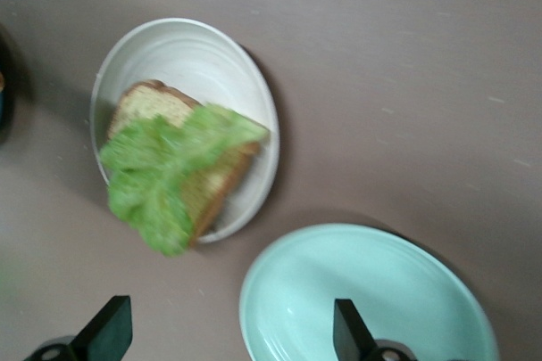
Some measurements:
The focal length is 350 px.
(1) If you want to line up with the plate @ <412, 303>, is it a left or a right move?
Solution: Right for the plate @ <412, 303>.
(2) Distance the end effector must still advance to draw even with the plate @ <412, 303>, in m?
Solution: 0.105 metres or so.
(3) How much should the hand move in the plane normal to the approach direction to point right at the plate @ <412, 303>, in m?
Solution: The gripper should go 0.135 metres to the right and 0.051 metres down.
